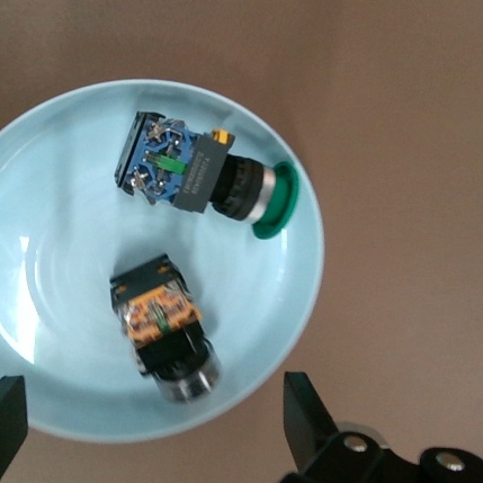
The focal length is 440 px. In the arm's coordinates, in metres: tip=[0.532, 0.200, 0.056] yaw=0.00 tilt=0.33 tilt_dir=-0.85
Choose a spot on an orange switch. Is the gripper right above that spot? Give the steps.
Orange switch: at (164, 329)
Spot straight below the gripper: (142, 322)
Gap right in the picture ≈ 0.010 m
Gap up in the picture ≈ -0.005 m
Picture right, in the arm's axes = (cos(yaw), sin(yaw)) = (cos(0.00), sin(0.00)) = (1.000, 0.000)
Picture up, in the arm's axes = (-sin(yaw), cos(yaw)) = (0.000, 1.000)
Move = gap right × picture right + gap up × picture up = 0.010 × (1.000, 0.000) + (-0.005) × (0.000, 1.000) = (0.010, -0.005) m
New position = tip + move = (0.532, 0.200) + (0.010, -0.005) = (0.542, 0.195) m
Length of the move = √(0.010² + (-0.005)²) = 0.011 m
Lined up (within 0.02 m)? 0.011 < 0.02, so yes
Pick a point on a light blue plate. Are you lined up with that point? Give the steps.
Light blue plate: at (36, 258)
Spot straight below the gripper: (142, 322)
Gap right in the picture ≈ -0.047 m
Gap up in the picture ≈ 0.027 m
Picture right, in the arm's axes = (cos(yaw), sin(yaw)) = (cos(0.00), sin(0.00)) = (1.000, 0.000)
Picture up, in the arm's axes = (-sin(yaw), cos(yaw)) = (0.000, 1.000)
Move = gap right × picture right + gap up × picture up = -0.047 × (1.000, 0.000) + 0.027 × (0.000, 1.000) = (-0.047, 0.027) m
New position = tip + move = (0.532, 0.200) + (-0.047, 0.027) = (0.485, 0.227) m
Length of the move = √((-0.047)² + 0.027²) = 0.054 m
Lined up (within 0.02 m)? 0.054 ≥ 0.02, so no
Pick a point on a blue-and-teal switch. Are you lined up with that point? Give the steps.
Blue-and-teal switch: at (193, 175)
Spot straight below the gripper: (142, 322)
Gap right in the picture ≈ 0.024 m
Gap up in the picture ≈ 0.069 m
Picture right, in the arm's axes = (cos(yaw), sin(yaw)) = (cos(0.00), sin(0.00)) = (1.000, 0.000)
Picture up, in the arm's axes = (-sin(yaw), cos(yaw)) = (0.000, 1.000)
Move = gap right × picture right + gap up × picture up = 0.024 × (1.000, 0.000) + 0.069 × (0.000, 1.000) = (0.024, 0.069) m
New position = tip + move = (0.532, 0.200) + (0.024, 0.069) = (0.556, 0.269) m
Length of the move = √(0.024² + 0.069²) = 0.073 m
Lined up (within 0.02 m)? 0.073 ≥ 0.02, so no
